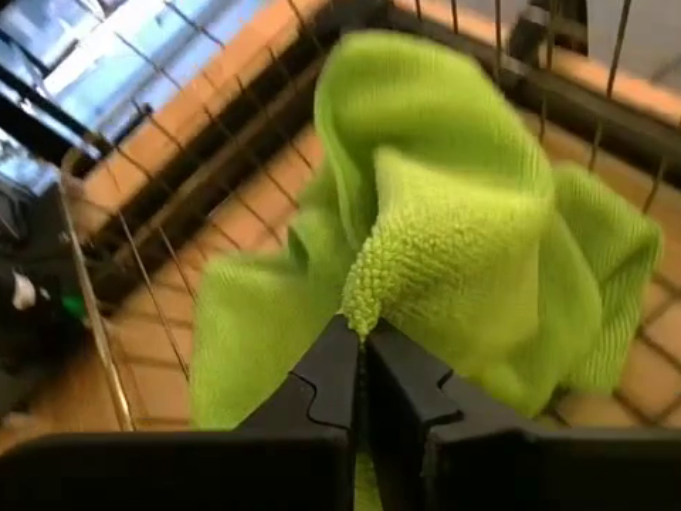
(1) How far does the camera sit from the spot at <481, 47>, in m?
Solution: 0.285 meters
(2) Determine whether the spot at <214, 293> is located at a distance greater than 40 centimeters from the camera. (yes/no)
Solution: no
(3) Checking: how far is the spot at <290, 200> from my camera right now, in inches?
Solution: 12.5 inches
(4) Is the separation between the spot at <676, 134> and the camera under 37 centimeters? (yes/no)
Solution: yes
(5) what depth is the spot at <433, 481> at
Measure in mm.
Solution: 59 millimeters
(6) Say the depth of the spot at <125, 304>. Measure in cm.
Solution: 35.3 centimeters
